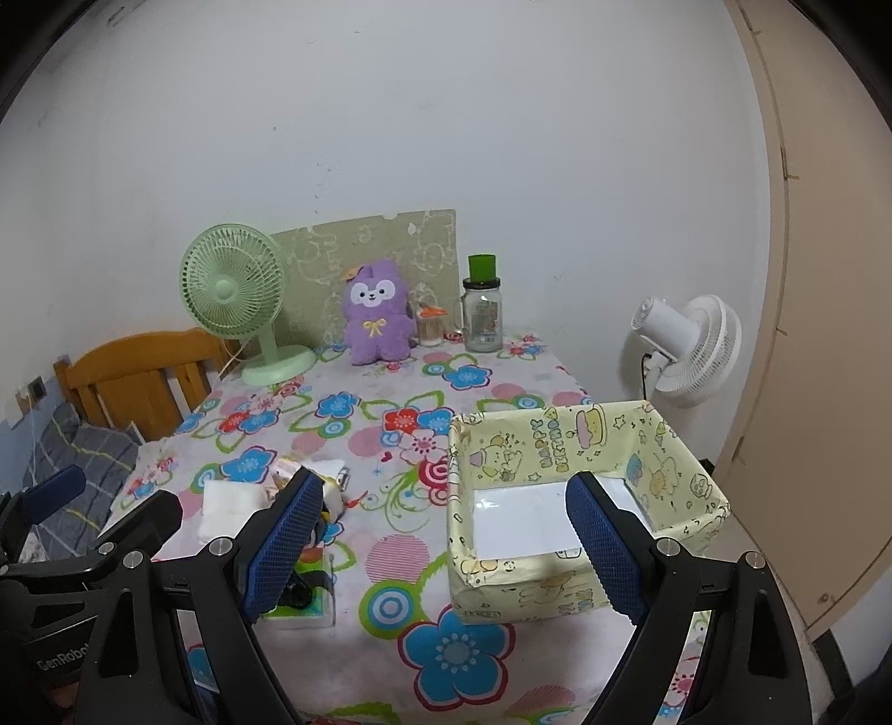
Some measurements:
Prompt: If a laser pointer held at the green lid seen at (481,265) put its dot on the white fan seen at (695,341), in which direction across the image was it shining, left or right? Format: JSON
Response: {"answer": "right"}

Prompt: If you cut the photo in half but wanted to keep the green desk fan seen at (233,267), which half would you throw away, right or left? Format: JSON
Response: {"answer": "right"}

Prompt: If you sort the white fan seen at (695,341) and the green desk fan seen at (233,267) by negative x ascending, which is at index 0, the white fan seen at (695,341) or the green desk fan seen at (233,267)? Format: JSON
Response: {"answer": "the white fan"}

